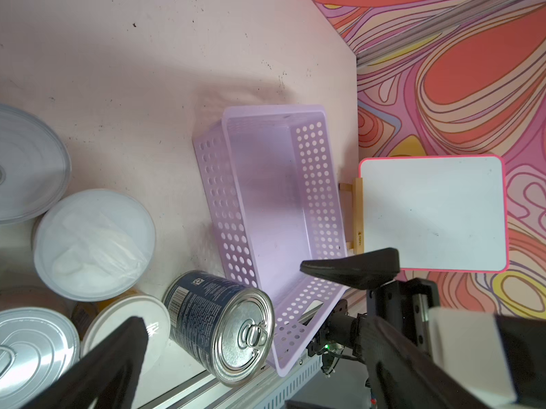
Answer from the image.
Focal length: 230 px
Compared with the fingertips, the basket at (226, 198) sits off to the side by 3 centimetres left.
